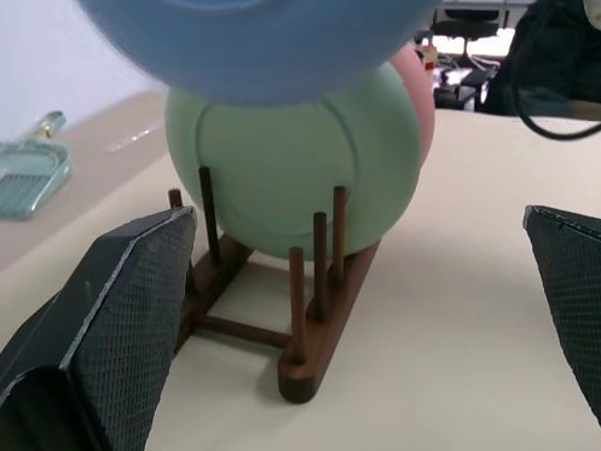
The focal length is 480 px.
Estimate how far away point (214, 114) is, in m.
0.318
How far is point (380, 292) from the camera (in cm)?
35.8
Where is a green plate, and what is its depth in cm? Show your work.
Position in the image: (277, 161)
Edges: (182, 181), (418, 152)
Size in the image = √((418 - 182)² + (181 - 152)²) = 238 px
Actual size ≈ 17.2 cm
Distance = focal length × actual size / size in the image = 480 × 17.2 / 238 = 34.7 cm
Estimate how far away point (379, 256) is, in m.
0.398
